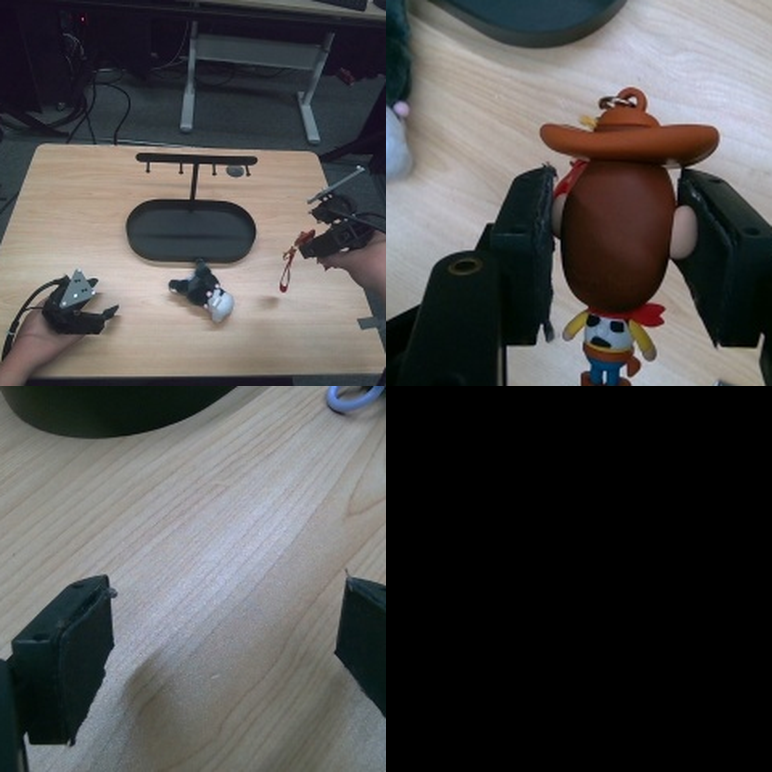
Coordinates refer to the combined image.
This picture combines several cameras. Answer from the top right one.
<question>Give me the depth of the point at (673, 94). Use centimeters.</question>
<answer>28.4</answer>
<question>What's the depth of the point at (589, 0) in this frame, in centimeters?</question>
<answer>28.0</answer>
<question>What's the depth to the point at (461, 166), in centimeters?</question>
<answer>28.1</answer>
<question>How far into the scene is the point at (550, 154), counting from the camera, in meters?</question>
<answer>0.282</answer>
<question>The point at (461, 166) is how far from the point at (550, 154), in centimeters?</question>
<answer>6.2</answer>
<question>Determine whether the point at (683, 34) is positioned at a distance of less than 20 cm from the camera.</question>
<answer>no</answer>
